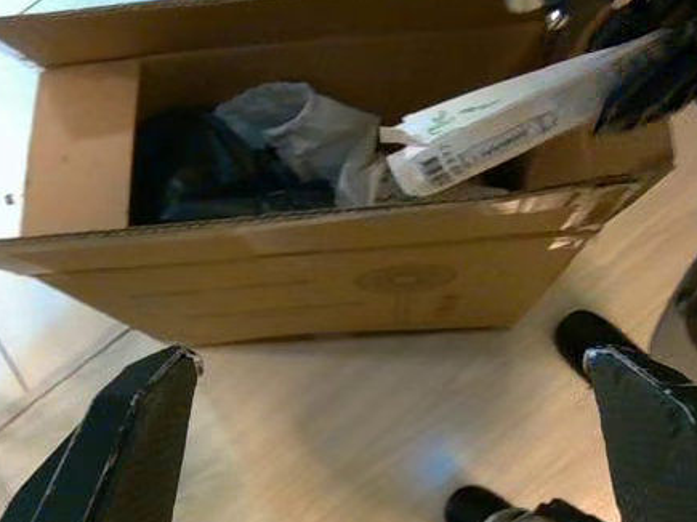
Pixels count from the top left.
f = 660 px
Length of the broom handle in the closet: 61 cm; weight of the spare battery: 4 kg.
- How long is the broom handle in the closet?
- 61 cm
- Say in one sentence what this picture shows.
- It shows a view past two dark gripper jaws of an open cardboard box holding plastic bags and a white package.
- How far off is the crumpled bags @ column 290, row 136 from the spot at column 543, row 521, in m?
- 0.374 m
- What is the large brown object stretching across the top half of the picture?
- It is an open cardboard box.
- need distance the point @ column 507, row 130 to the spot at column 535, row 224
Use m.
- 0.124 m
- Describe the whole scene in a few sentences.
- An open cardboard box sits on a light, wood-look floor, with crumpled dark and pale plastic inside it. A white package with green print and a barcode sticks out over the box's right side, next to something black. Dark gripper jaws reach in from the lower left and lower right, and dark shoes are visible on the floor.
